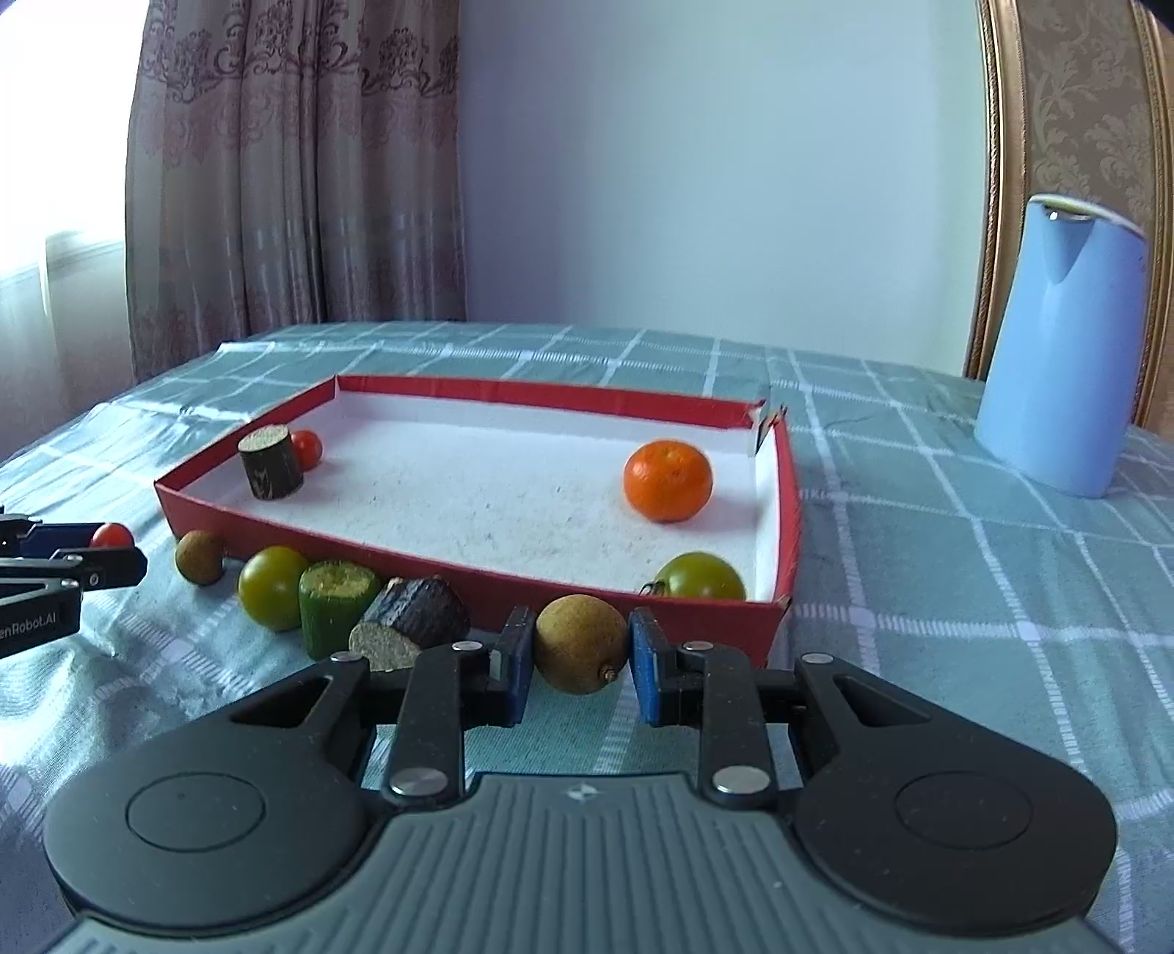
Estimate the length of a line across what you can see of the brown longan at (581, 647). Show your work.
Actual span ≈ 2.4 cm
Opposite edges: (581, 594), (581, 694)
Apparent span = 694 - 594 = 100 px
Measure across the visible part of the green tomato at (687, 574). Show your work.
Actual span ≈ 3.0 cm
Opposite edges: (656, 574), (740, 576)
Apparent span = √((740 - 656)² + (576 - 574)²) = 84 px
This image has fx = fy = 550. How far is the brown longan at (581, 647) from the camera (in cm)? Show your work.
Distance from the camera = focal length × actual span / apparent span = 550 × 2.4 / 100 = 13.2 cm
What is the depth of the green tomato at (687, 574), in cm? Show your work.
Distance from the camera = focal length × actual span / apparent span = 550 × 3.0 / 84 = 19.6 cm
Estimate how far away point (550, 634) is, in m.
0.12
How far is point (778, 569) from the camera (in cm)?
20.8
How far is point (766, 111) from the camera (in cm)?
86.5
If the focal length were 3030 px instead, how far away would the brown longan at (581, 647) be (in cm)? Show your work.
Distance from the camera = focal length × actual span / apparent span = 3030 × 2.4 / 100 = 72.7 cm
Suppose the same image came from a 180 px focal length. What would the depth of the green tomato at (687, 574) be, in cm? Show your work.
Distance from the camera = focal length × actual span / apparent span = 180 × 3.0 / 84 = 6.4 cm
